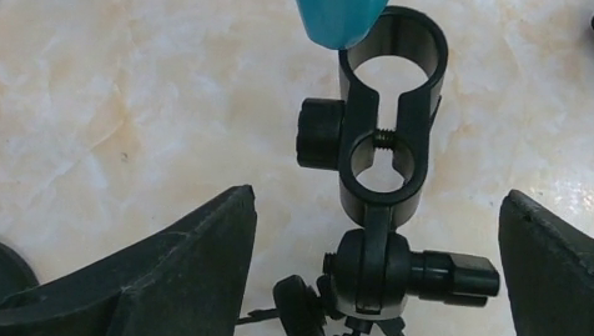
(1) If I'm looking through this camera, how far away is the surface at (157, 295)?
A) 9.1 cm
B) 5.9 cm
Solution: A
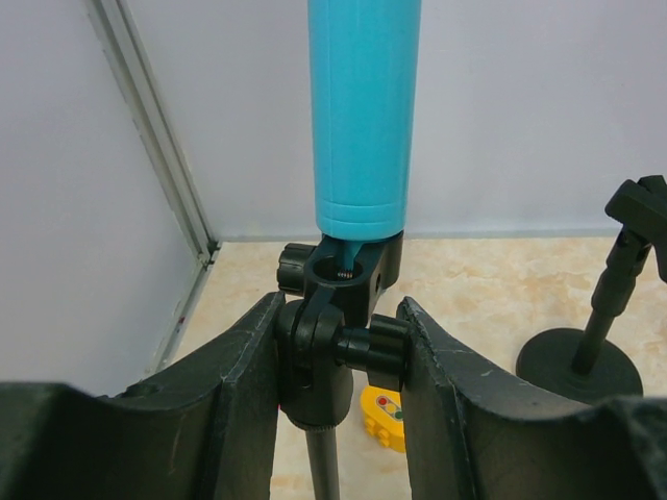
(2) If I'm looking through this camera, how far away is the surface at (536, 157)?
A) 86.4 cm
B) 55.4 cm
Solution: B
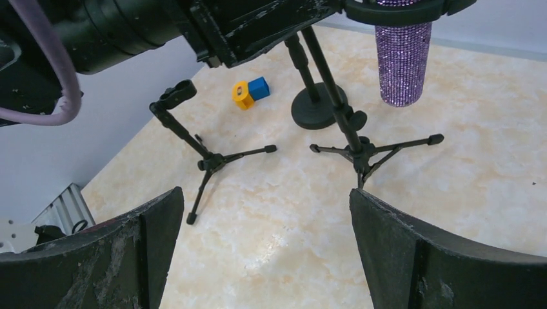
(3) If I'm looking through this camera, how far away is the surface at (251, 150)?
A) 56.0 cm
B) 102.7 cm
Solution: A
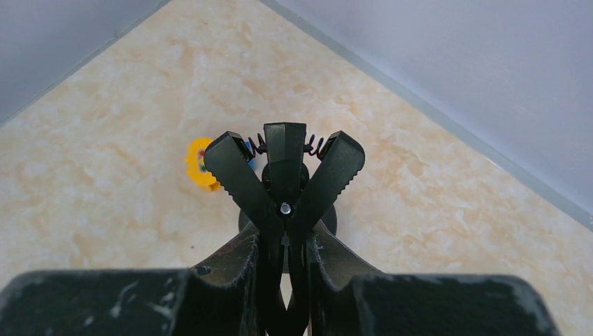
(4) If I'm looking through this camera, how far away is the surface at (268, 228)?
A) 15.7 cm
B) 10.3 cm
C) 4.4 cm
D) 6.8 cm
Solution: B
